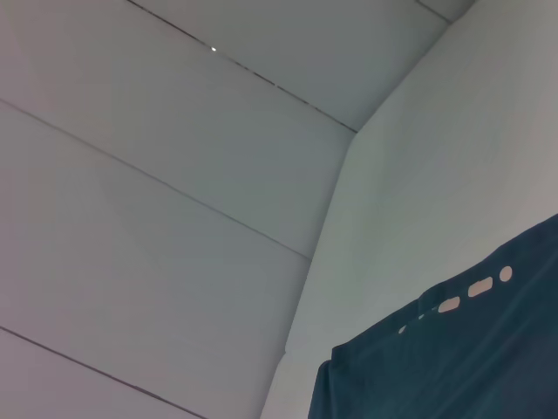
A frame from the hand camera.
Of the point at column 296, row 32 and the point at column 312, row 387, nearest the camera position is the point at column 312, row 387.
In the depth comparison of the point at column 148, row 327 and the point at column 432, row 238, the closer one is the point at column 432, row 238.
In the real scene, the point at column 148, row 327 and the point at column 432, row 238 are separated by 55.8 centimetres, point to point.
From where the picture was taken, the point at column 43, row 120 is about 107.4 centimetres away.
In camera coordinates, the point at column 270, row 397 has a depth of 94.8 centimetres.
